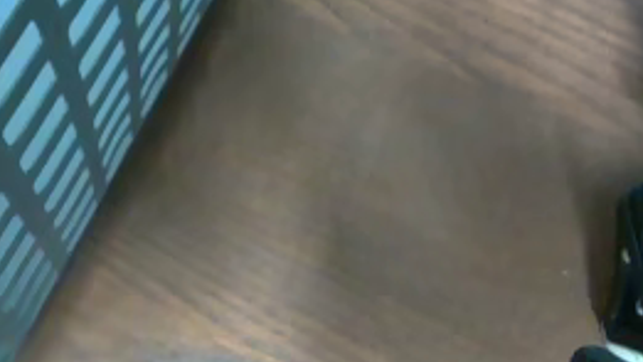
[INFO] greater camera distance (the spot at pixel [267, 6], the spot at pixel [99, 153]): The spot at pixel [267, 6].
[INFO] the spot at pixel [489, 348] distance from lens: 398 millimetres.
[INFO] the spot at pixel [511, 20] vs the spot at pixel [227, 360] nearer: The spot at pixel [227, 360].
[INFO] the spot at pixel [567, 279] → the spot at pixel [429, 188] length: 78 millimetres.
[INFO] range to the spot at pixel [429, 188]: 422 millimetres.
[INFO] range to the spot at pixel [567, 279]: 412 millimetres.
